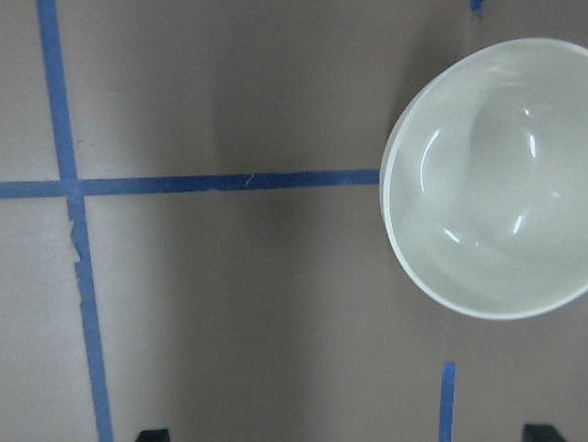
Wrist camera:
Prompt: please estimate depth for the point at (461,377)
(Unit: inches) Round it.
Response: 17 in.

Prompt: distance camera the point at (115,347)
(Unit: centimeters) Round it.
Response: 39 cm.

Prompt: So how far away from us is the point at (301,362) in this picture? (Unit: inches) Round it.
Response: 16 in.

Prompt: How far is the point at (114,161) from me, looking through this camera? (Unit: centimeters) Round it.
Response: 35 cm.

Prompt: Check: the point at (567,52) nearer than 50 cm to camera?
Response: Yes.

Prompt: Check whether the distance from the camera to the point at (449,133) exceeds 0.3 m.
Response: Yes.

